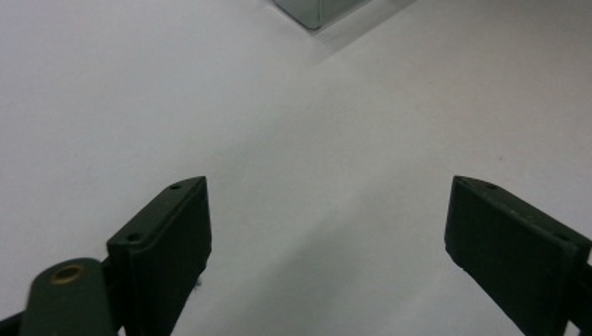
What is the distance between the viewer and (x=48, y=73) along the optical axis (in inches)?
8.26

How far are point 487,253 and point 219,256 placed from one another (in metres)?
0.11

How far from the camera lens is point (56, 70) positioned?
0.21 metres

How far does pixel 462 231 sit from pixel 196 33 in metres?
0.20

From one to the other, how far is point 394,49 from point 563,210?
12.5cm

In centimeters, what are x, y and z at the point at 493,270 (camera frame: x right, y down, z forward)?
(4.9, 2.5, 7.8)

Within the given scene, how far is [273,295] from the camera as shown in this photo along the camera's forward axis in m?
0.14

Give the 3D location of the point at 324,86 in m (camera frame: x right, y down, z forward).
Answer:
(0.017, -0.048, 0.189)

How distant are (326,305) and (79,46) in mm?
230

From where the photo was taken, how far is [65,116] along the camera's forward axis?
0.629 feet

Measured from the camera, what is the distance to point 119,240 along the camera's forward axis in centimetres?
6.4

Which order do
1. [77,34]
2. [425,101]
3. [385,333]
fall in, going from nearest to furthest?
1. [385,333]
2. [425,101]
3. [77,34]

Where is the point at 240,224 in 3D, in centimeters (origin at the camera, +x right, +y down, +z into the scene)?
(-2.6, 2.7, 15.2)

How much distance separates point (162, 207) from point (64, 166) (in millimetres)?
135

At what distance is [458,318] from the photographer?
126 mm

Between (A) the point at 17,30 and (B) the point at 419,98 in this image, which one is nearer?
(B) the point at 419,98

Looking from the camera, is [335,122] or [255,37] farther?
[255,37]

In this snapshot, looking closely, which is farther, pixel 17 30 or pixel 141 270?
pixel 17 30

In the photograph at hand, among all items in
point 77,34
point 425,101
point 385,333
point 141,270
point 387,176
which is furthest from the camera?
point 77,34

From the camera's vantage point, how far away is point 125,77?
0.20 metres

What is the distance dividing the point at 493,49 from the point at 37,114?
0.911 feet

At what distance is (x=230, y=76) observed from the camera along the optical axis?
0.20 m

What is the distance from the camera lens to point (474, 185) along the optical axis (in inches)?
3.29
